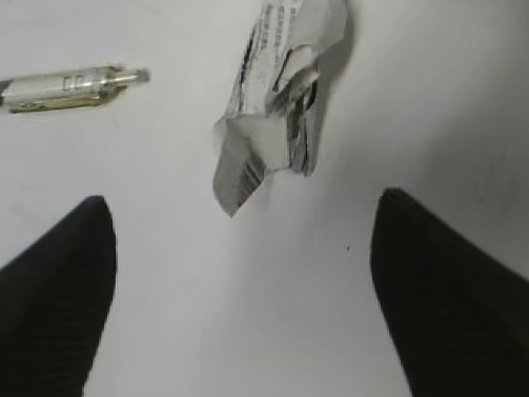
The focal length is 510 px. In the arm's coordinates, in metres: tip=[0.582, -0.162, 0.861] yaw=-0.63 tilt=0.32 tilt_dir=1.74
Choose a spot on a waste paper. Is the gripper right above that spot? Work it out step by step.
Waste paper: pixel (279, 93)
Where the gripper would land: (286, 155)
Offset right in the image: about -0.001 m
Offset up in the image: about 0.025 m
Image right, in the arm's axes = (cos(yaw), sin(yaw)) = (cos(-0.63), sin(-0.63)) = (0.808, -0.589)
Image up, in the arm's axes = (-sin(yaw), cos(yaw)) = (0.589, 0.808)
Move = offset right * image right + offset up * image up = -0.001 * (0.808, -0.589) + 0.025 * (0.589, 0.808) = (0.014, 0.021) m
Target = tip + move = (0.582, -0.162) + (0.014, 0.021) = (0.596, -0.141) m
Distance to move = sqrt(0.014^2 + 0.021^2) = 0.025 m
Lined up (within 0.02 m)? 0.025 >= 0.02, so no
